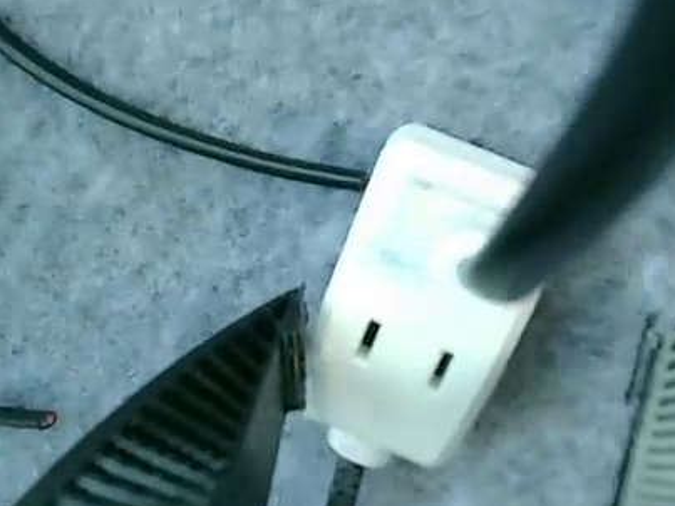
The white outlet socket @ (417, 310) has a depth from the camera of 4.6 inches.
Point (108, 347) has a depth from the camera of 6.3 inches.
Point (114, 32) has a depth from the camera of 5.3 inches.
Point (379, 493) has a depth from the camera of 6.2 inches.
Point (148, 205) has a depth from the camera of 5.7 inches.
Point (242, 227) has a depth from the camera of 5.6 inches.
